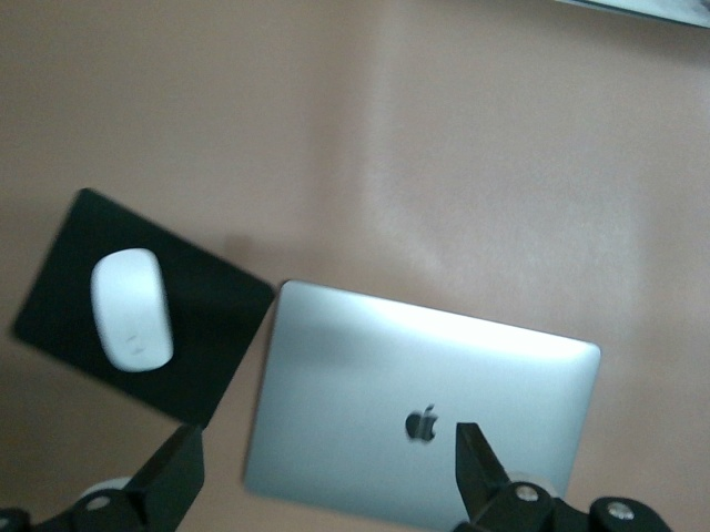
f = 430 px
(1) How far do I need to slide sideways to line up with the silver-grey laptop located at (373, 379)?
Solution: For the silver-grey laptop located at (373, 379): 0.024 meters to the right.
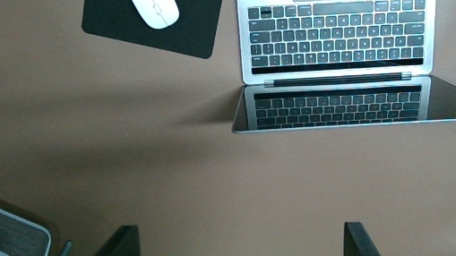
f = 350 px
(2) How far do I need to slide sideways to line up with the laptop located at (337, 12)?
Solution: For the laptop located at (337, 12): 0.119 meters to the right.
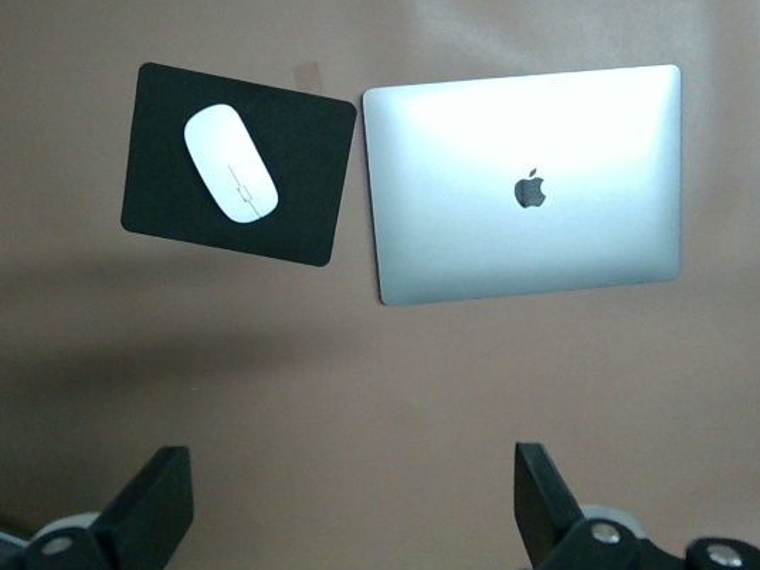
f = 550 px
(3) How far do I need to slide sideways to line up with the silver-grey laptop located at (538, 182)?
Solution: For the silver-grey laptop located at (538, 182): 0.153 meters to the right.
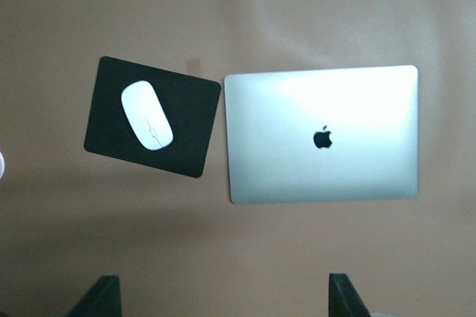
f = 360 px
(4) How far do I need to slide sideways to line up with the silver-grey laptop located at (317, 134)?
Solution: For the silver-grey laptop located at (317, 134): 0.120 meters to the right.
